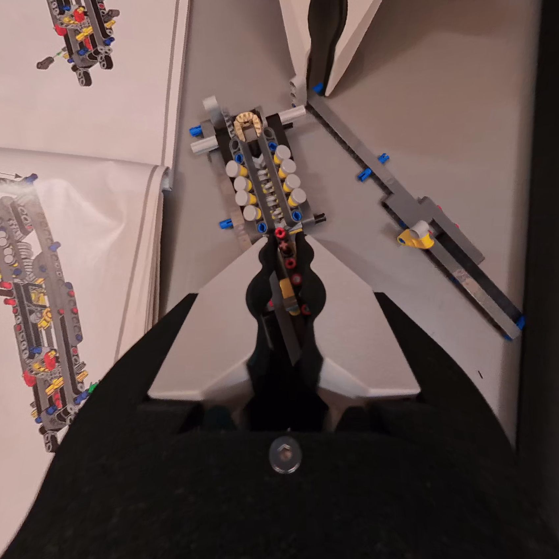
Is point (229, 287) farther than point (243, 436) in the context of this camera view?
Yes

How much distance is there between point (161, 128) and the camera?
172 mm

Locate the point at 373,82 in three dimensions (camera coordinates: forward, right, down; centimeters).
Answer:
(17.6, 6.5, -13.6)

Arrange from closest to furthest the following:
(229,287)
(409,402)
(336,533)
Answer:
(336,533) < (409,402) < (229,287)

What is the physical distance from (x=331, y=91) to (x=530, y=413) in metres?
0.235

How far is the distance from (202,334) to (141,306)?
99 millimetres

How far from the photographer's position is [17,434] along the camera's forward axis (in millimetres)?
164

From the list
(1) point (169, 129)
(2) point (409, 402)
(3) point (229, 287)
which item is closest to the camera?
(2) point (409, 402)

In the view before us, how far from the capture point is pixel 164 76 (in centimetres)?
17.3

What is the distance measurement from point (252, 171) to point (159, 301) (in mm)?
99

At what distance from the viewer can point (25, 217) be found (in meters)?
0.157

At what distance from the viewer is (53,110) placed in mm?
172

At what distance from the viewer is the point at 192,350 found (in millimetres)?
76

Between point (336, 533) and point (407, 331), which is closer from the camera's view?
point (336, 533)

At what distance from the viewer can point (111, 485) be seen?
48 mm

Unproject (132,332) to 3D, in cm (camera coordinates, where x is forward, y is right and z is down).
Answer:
(16.2, -8.6, 3.1)

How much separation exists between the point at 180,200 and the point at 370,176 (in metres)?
0.126

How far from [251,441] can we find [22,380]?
184 millimetres

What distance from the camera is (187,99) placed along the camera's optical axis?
0.176 meters

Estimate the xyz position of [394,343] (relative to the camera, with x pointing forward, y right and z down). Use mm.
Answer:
(77, 34, 18)

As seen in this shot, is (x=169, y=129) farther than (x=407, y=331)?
Yes

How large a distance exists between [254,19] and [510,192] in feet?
0.697

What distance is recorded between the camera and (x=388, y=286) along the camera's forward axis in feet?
0.558
